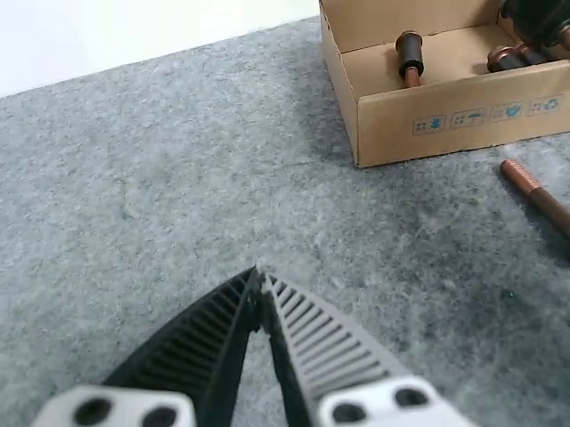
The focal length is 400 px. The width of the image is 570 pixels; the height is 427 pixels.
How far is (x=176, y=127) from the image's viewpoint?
329 millimetres

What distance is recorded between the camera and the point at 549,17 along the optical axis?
22.7 cm

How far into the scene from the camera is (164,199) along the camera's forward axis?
276 millimetres

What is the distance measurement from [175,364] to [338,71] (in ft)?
0.765

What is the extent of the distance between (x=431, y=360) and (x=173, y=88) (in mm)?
313

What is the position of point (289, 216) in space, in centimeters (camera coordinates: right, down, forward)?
(0.3, 0.2, 24.6)

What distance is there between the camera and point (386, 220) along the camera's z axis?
232 millimetres

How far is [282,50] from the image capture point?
14.92 inches

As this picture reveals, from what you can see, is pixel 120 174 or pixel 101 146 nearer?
pixel 120 174

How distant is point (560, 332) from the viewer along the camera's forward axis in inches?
6.95

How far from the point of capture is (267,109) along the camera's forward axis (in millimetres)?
323

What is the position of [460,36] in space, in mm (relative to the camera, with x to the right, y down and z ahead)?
(146, -149, 337)

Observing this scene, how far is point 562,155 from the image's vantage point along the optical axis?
0.239 meters

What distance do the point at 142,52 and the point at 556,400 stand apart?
0.432 metres

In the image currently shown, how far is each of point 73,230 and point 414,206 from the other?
223 mm

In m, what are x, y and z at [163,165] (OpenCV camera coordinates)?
(-0.091, -0.036, 0.300)

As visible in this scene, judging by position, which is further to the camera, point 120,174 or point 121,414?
point 120,174

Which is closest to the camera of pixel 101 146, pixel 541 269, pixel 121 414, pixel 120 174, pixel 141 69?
pixel 121 414

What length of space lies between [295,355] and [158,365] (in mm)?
30

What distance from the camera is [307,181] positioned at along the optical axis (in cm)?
26.3

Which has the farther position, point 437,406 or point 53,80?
point 53,80

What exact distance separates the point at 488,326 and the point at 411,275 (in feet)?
0.134

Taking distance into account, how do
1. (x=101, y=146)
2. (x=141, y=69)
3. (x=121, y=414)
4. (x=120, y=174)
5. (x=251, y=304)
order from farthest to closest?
(x=141, y=69) → (x=101, y=146) → (x=120, y=174) → (x=251, y=304) → (x=121, y=414)
